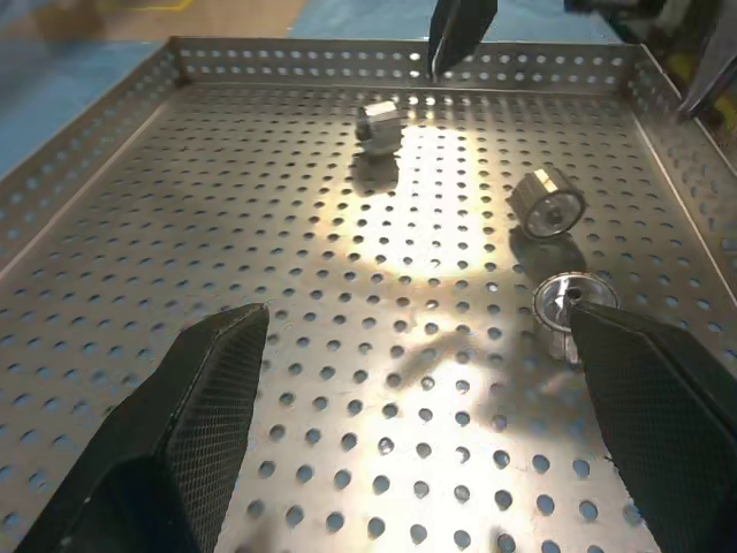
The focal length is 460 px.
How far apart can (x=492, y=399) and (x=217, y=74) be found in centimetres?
37.9

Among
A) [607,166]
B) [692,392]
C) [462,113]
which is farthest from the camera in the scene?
[462,113]

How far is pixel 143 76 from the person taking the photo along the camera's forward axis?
0.364m

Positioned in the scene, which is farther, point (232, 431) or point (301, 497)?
point (301, 497)

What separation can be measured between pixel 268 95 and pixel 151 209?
16.7 centimetres

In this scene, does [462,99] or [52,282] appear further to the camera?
[462,99]

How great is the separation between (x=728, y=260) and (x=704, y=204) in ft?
0.136

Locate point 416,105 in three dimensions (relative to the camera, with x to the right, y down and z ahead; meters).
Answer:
(0.038, -0.144, 0.366)

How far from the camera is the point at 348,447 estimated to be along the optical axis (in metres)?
0.177

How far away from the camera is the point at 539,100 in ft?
1.197

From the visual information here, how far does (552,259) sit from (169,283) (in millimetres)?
207

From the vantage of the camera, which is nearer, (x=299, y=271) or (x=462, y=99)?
(x=299, y=271)

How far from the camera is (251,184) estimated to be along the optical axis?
299 millimetres

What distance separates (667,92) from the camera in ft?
1.021

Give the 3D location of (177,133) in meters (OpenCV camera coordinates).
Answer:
(-0.153, -0.117, 0.352)

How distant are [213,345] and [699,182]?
294 mm

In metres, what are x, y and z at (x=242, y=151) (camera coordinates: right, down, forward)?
(-0.094, -0.095, 0.329)

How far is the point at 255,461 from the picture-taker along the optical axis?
0.567 feet

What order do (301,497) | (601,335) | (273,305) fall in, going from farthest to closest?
(273,305) → (301,497) → (601,335)

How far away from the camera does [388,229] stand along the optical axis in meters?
0.266

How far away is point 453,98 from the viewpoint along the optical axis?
0.372 m

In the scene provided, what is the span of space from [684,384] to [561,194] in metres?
0.184

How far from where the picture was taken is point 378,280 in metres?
0.239
